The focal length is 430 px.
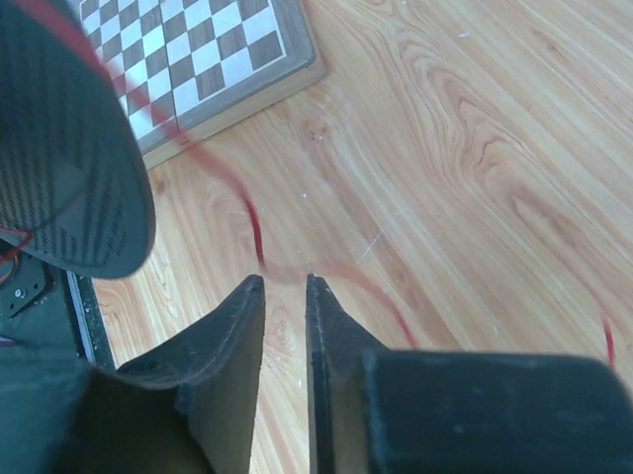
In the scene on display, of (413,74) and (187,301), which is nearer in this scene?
(413,74)

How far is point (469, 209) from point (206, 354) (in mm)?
253

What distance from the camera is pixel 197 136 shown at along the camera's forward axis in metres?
0.401

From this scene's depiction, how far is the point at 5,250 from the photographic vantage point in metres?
0.454

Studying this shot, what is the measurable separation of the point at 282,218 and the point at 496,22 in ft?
0.726

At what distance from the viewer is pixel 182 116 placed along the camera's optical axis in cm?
39.3

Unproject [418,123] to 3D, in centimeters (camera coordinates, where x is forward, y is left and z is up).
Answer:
(32.6, -7.8, 8.6)

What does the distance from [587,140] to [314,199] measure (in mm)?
191

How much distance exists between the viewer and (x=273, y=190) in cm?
36.3

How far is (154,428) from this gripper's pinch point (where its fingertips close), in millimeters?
101

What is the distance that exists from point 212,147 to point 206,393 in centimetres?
37.0

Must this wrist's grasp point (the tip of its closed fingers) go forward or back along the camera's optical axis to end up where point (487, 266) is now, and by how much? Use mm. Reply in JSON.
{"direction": "forward", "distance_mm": 133}

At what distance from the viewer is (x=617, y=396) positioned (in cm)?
3.4

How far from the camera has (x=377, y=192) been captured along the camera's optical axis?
0.325 metres

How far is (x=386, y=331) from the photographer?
0.974 feet

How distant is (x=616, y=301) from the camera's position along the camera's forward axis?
0.250m

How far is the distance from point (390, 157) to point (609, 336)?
181mm

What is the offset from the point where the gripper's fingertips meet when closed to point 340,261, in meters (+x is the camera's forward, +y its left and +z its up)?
(0.174, -0.031, -0.001)

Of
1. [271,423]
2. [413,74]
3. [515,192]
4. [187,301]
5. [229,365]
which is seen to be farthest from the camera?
[187,301]

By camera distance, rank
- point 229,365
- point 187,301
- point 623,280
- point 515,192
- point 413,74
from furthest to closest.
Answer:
point 187,301, point 413,74, point 515,192, point 623,280, point 229,365

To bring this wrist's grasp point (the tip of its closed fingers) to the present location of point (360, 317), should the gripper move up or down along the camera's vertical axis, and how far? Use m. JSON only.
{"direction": "down", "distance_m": 0.041}

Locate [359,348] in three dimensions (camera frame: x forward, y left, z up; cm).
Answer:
(8.5, -0.8, -2.2)

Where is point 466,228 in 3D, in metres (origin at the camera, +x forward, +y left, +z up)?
(0.293, -0.102, 0.006)

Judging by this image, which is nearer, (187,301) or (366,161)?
(366,161)

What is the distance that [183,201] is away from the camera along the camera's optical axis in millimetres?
400

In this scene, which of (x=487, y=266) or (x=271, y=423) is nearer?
(x=487, y=266)

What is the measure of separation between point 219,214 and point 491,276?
229 mm
